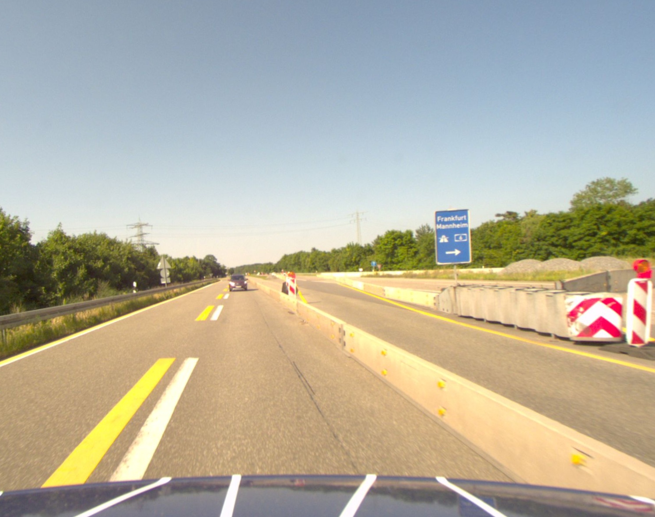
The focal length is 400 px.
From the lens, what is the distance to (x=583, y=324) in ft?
26.5

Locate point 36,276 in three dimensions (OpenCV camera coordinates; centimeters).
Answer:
(-1476, 86, 1738)

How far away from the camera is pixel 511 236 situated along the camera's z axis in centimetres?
6926

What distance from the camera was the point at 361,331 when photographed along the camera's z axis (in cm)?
1086

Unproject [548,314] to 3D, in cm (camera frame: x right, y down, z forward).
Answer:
(409, 112, 893)

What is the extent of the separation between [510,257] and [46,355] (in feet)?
219

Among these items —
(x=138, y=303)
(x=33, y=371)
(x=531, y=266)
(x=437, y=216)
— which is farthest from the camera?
(x=531, y=266)

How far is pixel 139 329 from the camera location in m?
11.4

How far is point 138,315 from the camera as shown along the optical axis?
15.3 meters

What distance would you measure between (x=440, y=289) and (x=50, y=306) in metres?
21.3

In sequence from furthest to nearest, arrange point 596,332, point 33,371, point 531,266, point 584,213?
point 584,213
point 531,266
point 596,332
point 33,371

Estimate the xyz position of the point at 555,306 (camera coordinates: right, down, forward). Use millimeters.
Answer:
(4098, 941, 8734)

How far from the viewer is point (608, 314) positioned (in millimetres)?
7965

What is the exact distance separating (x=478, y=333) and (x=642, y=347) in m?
3.31

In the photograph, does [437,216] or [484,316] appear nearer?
[484,316]

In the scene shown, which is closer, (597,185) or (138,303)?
(138,303)

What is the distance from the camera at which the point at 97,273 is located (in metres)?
24.2

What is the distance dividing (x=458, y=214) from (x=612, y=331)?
8990 mm

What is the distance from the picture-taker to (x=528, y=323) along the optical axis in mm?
9567

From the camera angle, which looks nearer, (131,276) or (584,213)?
(131,276)

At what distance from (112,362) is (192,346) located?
194cm

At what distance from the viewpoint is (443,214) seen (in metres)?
16.3

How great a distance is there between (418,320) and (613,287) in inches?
320
